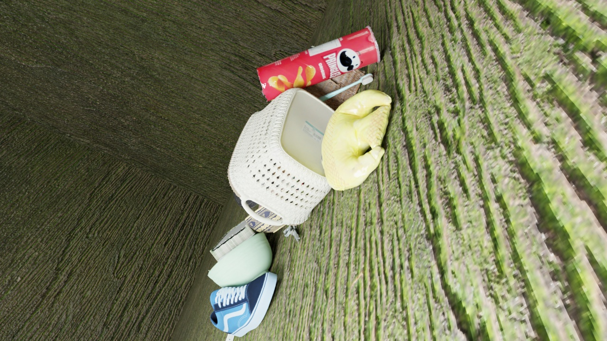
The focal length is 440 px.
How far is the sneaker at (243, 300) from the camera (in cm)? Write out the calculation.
Opposite edges: (209, 296), (272, 296)
Physical span across the line of sight ≈ 12.4 cm
Span in the image = 272 - 209 = 63 px
Depth = focal length × physical span / span in the image = 440 × 12.4 / 63 = 86.6 cm
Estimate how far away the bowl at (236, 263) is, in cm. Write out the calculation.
Opposite edges: (209, 277), (268, 240)
Physical span across the line of sight ≈ 15.0 cm
Span in the image = √((268 - 209)² + (277 - 240)²) = 70 px
Depth = focal length × physical span / span in the image = 440 × 15.0 / 70 = 94.3 cm
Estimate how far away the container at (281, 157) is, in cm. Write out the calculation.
Opposite edges: (293, 88), (293, 225)
Physical span across the line of sight ≈ 25.5 cm
Span in the image = 225 - 88 = 137 px
Depth = focal length × physical span / span in the image = 440 × 25.5 / 137 = 81.9 cm
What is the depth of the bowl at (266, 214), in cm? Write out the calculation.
Opposite edges: (249, 213), (277, 231)
Physical span across the line of sight ≈ 7.4 cm
Span in the image = √((277 - 249)² + (231 - 213)²) = 33 px
Depth = focal length × physical span / span in the image = 440 × 7.4 / 33 = 98.7 cm
